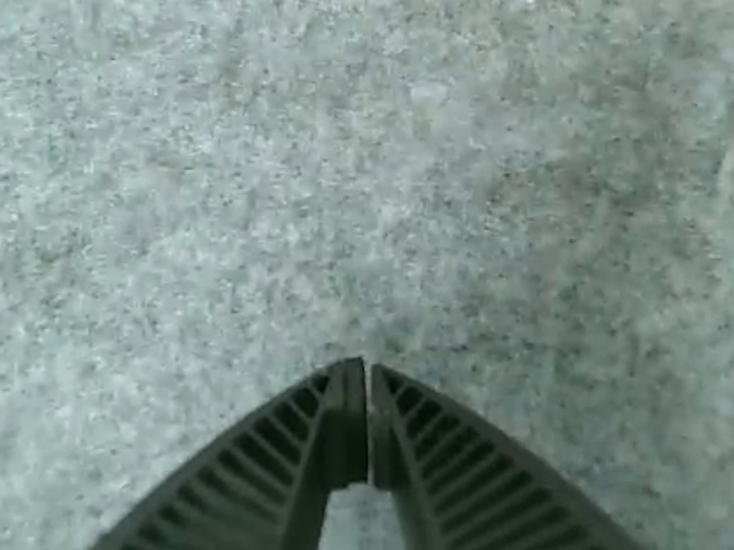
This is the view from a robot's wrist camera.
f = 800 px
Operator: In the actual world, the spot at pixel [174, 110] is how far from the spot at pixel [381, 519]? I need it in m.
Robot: 0.094 m
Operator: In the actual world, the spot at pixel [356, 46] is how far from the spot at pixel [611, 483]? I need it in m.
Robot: 0.104 m
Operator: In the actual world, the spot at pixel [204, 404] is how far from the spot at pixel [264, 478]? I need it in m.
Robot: 0.056 m
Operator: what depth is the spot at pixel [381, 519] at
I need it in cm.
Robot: 15.0 cm
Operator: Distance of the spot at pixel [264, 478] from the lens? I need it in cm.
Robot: 10.4 cm
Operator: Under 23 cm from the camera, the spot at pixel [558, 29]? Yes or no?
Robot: yes
